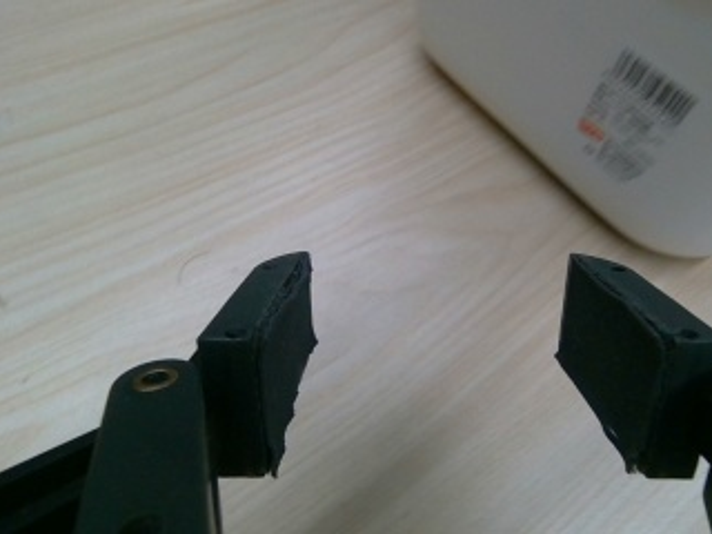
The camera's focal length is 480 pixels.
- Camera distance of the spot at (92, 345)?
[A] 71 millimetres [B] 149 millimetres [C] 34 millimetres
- [B]
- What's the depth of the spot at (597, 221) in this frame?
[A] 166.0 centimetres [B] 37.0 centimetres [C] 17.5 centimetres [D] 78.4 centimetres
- [C]
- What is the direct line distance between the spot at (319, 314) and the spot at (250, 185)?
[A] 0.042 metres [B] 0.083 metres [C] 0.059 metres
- [C]
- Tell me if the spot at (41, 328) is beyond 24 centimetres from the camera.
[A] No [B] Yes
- [A]
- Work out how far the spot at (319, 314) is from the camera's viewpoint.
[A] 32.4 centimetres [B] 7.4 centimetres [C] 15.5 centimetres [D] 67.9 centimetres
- [C]
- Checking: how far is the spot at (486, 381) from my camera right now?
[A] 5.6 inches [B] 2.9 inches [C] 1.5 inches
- [A]
